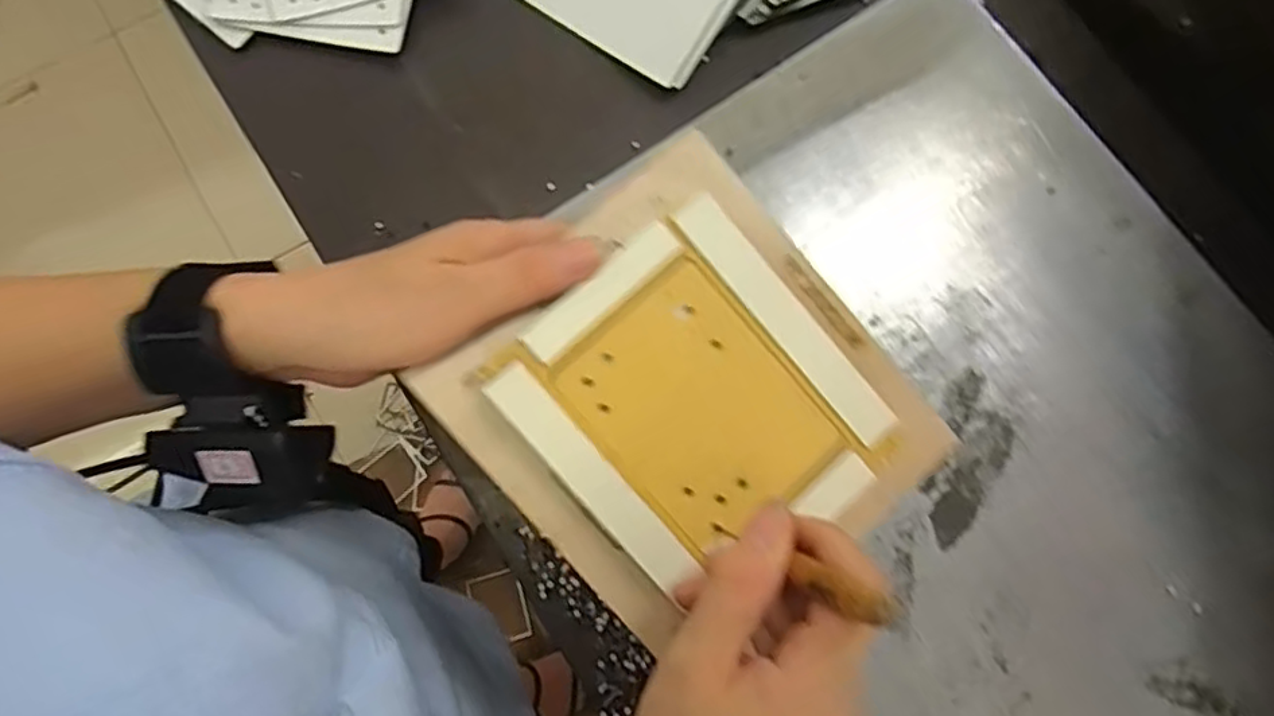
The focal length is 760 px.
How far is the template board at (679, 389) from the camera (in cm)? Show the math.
Edges: (586, 215), (860, 536)
Actual size: about 17.4 cm
Apparent size = sqrt((860 - 586)^2 + (536 - 215)^2) = 422 px
Distance from the camera = focal length * actual size / apparent size = 760 * 17.4 / 422 = 31.3 cm
